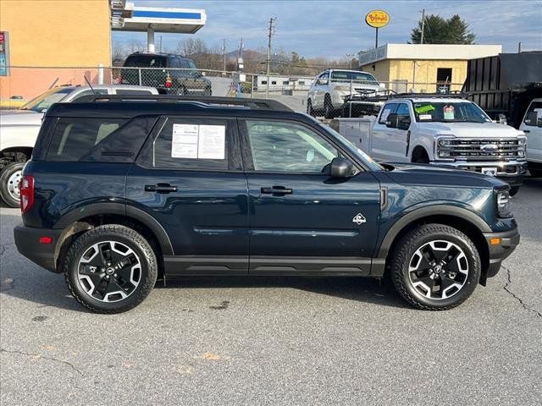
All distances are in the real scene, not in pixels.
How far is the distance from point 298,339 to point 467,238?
5.79 feet

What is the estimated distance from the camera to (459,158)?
395 inches

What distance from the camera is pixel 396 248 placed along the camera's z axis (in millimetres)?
4961

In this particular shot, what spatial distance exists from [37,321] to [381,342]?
2877 millimetres

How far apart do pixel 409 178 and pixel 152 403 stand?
2.83 metres

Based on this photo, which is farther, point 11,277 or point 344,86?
point 344,86

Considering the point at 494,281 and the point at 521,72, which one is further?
the point at 521,72

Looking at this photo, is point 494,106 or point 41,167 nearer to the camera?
point 41,167

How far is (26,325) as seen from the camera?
4.73 m

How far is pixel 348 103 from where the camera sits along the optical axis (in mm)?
19281

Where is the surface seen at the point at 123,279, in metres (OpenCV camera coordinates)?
(-1.28, 0.67, 4.90)

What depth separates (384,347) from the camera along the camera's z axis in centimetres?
429

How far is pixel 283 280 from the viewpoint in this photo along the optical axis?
589 cm

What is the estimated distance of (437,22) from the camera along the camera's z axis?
241 ft

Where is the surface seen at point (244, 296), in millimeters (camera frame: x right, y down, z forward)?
(-255, 893, 5391)

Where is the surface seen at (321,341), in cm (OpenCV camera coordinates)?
(39, 108, 439)

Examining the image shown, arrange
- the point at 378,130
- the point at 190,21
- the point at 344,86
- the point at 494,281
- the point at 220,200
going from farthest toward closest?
the point at 190,21 → the point at 344,86 → the point at 378,130 → the point at 494,281 → the point at 220,200

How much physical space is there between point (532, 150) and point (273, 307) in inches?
367

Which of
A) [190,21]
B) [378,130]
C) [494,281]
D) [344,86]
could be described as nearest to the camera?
[494,281]

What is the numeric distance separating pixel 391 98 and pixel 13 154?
26.7 feet

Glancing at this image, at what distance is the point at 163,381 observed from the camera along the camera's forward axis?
12.3 ft

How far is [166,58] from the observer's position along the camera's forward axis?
18.6 meters

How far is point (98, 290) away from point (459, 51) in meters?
46.8
